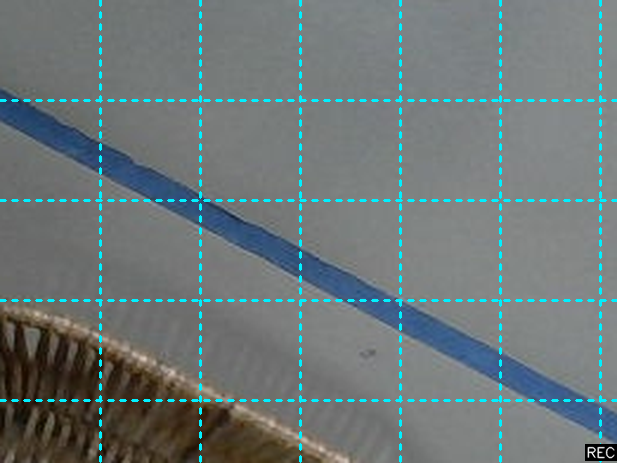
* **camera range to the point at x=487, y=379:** 41.0 centimeters.
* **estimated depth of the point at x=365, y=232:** 40.4 centimeters.
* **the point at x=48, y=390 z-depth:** 36.0 centimeters.
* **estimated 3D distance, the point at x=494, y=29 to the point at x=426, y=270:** 9.1 centimeters.
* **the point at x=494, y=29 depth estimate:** 41.5 centimeters.
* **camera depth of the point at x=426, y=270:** 40.7 centimeters.
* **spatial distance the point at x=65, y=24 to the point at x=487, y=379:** 20.0 centimeters.
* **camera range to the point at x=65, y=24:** 38.9 centimeters.
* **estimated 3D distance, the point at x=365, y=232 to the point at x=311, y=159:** 3.3 centimeters.
